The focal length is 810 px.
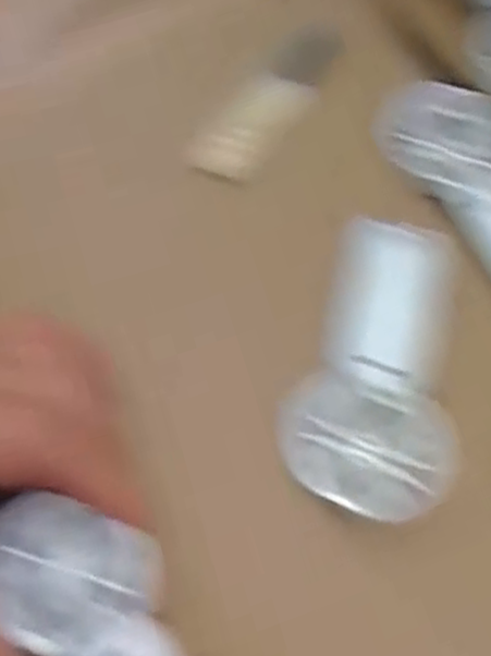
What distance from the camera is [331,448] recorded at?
30.9 cm

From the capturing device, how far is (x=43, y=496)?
0.28 meters

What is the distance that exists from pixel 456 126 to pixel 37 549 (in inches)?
9.26

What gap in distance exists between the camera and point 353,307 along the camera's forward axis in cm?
32.0

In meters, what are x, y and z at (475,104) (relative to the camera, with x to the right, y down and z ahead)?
(0.100, -0.097, 0.341)

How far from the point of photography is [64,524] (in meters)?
0.28

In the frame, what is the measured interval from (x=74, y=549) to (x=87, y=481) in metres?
0.03

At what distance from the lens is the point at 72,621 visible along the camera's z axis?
0.889ft

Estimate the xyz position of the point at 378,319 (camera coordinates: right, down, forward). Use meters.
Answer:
(0.052, -0.004, 0.319)

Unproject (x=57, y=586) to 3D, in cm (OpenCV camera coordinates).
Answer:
(-5.8, 7.8, 27.2)

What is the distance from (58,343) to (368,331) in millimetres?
116

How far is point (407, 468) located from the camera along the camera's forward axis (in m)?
0.30

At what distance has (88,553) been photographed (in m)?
0.27

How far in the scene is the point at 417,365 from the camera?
319mm

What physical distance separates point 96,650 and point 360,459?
10.7 centimetres

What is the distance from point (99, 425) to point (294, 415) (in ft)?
0.26

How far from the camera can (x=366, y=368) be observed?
316 mm

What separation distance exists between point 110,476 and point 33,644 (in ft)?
0.17
